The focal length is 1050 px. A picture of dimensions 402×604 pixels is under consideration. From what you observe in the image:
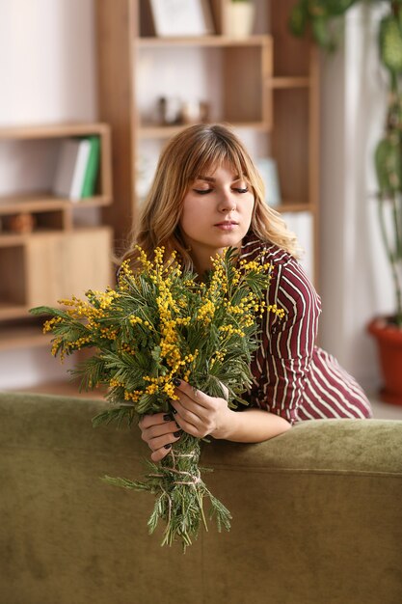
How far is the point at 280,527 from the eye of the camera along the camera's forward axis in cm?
184

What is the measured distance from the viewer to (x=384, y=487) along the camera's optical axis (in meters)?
1.78

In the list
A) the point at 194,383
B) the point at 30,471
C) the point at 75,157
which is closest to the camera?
the point at 194,383

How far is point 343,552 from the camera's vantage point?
1810mm

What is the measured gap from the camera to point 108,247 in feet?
14.5

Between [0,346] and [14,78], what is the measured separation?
1.11 m

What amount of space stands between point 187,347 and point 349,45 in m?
3.22

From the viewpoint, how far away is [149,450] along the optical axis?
1.89 m

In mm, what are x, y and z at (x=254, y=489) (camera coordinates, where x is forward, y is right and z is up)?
(1856, 94, -332)

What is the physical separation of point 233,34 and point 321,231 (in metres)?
0.98

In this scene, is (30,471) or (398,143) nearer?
(30,471)

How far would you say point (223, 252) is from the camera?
5.94 ft

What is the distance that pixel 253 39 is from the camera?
179 inches

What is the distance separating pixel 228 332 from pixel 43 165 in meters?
2.98

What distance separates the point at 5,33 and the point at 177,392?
2986 mm

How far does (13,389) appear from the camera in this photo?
14.9 ft

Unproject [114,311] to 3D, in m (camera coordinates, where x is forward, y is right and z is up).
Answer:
(1.64, -0.14, -0.01)

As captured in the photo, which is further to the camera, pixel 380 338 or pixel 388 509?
pixel 380 338

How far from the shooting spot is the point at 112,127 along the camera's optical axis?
4473 mm

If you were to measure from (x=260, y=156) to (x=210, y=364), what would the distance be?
345 centimetres

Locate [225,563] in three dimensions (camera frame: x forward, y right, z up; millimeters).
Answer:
(1885, 43, -470)

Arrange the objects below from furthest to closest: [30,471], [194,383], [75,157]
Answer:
[75,157]
[30,471]
[194,383]

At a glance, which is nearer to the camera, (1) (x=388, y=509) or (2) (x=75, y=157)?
(1) (x=388, y=509)
